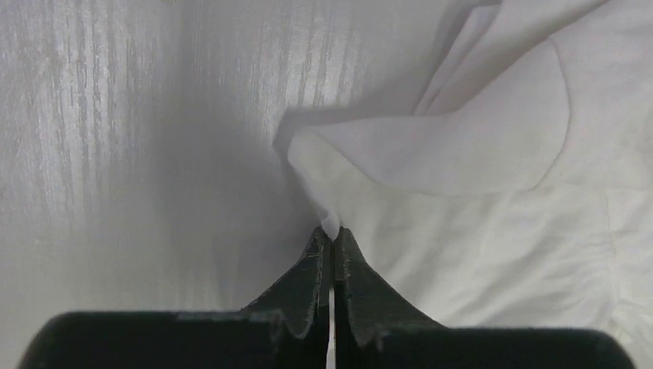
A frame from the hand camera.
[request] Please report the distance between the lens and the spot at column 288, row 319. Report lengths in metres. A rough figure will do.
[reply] 0.07 metres
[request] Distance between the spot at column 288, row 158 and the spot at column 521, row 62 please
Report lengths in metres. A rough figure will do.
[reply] 0.08 metres
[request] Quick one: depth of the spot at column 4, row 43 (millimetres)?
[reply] 100 millimetres
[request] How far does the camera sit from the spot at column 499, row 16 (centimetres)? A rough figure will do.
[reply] 13 centimetres
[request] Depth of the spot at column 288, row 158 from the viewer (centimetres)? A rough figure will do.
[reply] 13 centimetres
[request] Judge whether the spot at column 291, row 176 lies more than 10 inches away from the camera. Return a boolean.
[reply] false
